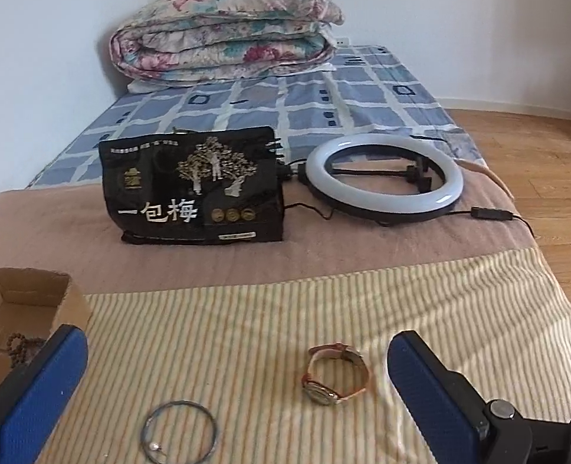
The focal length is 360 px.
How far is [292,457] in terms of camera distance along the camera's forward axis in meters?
0.26

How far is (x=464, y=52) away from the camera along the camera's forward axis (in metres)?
1.42

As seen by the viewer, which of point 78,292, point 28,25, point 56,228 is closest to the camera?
point 78,292

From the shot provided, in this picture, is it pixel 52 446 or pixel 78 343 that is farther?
pixel 52 446

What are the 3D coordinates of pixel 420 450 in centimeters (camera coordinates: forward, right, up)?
(25.6, 12.2, -18.6)

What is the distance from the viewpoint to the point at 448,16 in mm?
1317

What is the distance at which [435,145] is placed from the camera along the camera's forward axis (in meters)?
0.67

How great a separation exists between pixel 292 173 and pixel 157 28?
76.9cm

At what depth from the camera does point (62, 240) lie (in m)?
0.50

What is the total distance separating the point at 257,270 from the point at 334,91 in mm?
680

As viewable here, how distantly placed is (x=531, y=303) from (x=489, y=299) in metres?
0.06

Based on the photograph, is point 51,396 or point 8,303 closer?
point 51,396

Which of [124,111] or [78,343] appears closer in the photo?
[78,343]

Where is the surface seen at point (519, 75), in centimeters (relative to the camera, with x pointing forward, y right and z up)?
(145.0, 123.4, 76.8)

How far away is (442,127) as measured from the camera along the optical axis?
74.0cm

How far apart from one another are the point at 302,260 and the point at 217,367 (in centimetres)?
17.1

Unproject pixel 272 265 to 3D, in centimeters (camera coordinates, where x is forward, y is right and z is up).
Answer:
(44.5, -1.5, -4.1)

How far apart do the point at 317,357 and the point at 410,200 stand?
0.807 ft

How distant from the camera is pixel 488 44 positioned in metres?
1.38

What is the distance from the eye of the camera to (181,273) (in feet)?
1.44

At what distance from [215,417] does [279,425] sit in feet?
0.19

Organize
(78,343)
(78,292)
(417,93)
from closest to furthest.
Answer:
(78,343), (78,292), (417,93)

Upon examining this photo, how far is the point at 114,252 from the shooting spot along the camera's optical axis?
477mm
